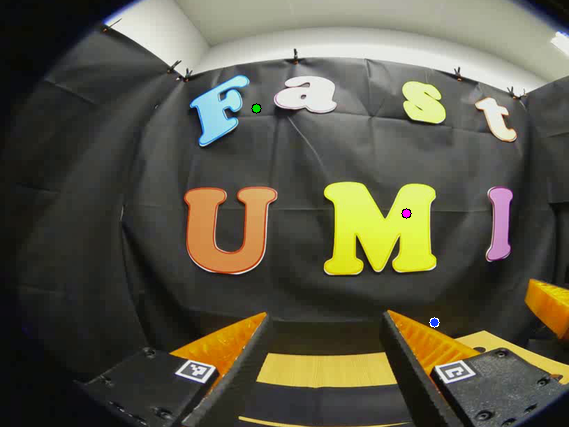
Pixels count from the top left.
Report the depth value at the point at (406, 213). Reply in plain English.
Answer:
51.3 cm from the camera.
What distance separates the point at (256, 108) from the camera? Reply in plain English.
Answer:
I'd estimate 60.8 cm.
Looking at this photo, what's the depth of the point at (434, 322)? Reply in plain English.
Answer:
The point at (434, 322) sits about 47.1 cm away.
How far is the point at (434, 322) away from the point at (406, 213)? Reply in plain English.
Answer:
About 39.2 cm apart.
